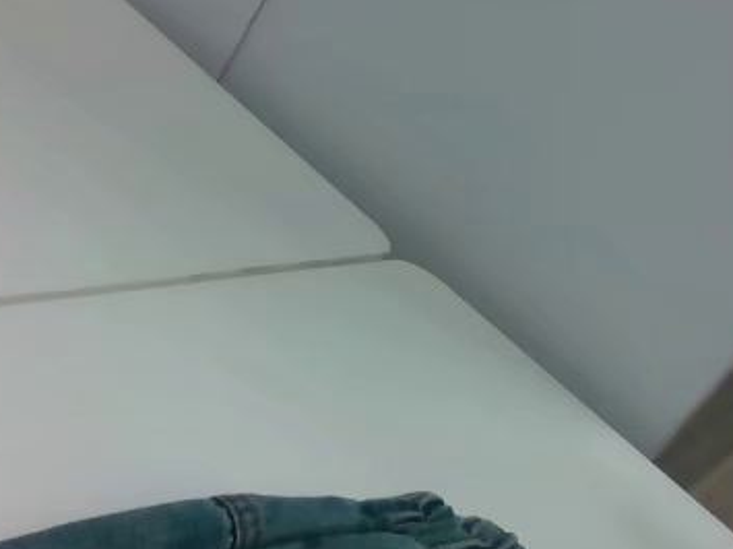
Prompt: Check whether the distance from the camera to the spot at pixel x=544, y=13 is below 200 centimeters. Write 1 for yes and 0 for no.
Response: 1

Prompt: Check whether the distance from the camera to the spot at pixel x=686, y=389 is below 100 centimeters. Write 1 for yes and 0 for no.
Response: 1

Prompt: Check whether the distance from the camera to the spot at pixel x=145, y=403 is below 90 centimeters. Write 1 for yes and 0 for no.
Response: 1

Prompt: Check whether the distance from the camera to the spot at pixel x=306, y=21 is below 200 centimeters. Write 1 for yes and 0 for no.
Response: 1

